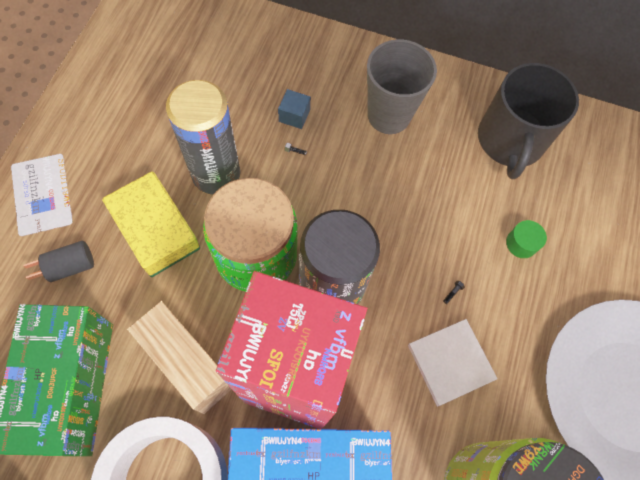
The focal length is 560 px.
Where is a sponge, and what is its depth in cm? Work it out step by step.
Location: (151, 224)
Edges: (128, 184), (175, 263)
Size in the image = sqrt((175 - 128)**2 + (263 - 184)**2) = 92 px
Actual size ~ 9.4 cm
Distance = focal length * actual size / size in the image = 560 * 9.4 / 92 = 57.2 cm
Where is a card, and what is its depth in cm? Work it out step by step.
Location: (41, 195)
Edges: (15, 198), (67, 191)
Size in the image = sqrt((67 - 15)**2 + (198 - 191)**2) = 52 px
Actual size ~ 5.3 cm
Distance = focal length * actual size / size in the image = 560 * 5.3 / 52 = 57.1 cm
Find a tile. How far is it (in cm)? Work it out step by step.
Location: (452, 362)
Edges: (438, 331), (467, 392)
Size in the image = sqrt((467 - 438)**2 + (392 - 331)**2) = 68 px
Actual size ~ 6.3 cm
Distance = focal length * actual size / size in the image = 560 * 6.3 / 68 = 51.9 cm
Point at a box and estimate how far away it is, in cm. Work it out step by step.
Location: (291, 349)
Edges: (231, 331), (348, 369)
Size in the image = sqrt((348 - 231)**2 + (369 - 331)**2) = 123 px
Actual size ~ 7.4 cm
Distance = focal length * actual size / size in the image = 560 * 7.4 / 123 = 33.7 cm
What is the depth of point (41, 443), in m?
0.442
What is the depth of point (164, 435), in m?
0.471
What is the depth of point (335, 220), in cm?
46.7
